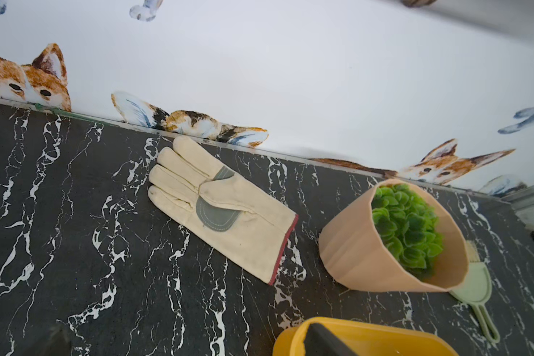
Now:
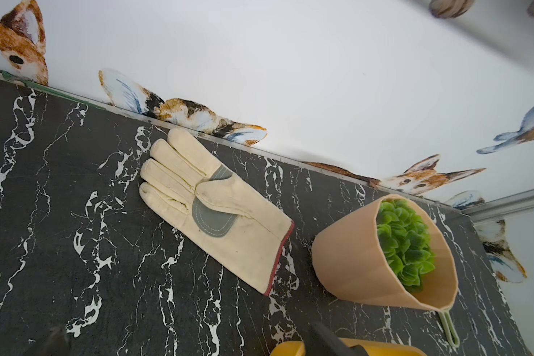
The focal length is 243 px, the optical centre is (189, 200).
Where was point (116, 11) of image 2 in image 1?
[120, 43]
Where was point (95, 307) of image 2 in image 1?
[111, 294]
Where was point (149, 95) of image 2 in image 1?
[155, 110]
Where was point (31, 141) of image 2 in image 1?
[57, 157]
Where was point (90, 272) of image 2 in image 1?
[106, 264]
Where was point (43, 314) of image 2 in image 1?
[68, 298]
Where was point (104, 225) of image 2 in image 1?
[118, 224]
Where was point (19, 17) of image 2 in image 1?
[45, 59]
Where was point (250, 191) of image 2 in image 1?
[252, 188]
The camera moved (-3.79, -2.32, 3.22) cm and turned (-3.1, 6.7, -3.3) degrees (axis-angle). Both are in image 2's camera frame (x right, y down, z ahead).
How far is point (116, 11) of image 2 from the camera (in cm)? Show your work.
In image 1: (120, 43)
Lens distortion: small, but non-square pixels can throw off triangulation
Depth ≈ 28.2 cm
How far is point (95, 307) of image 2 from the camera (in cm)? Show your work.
In image 1: (111, 294)
Lens distortion: small, but non-square pixels can throw off triangulation
Depth ≈ 27.3 cm
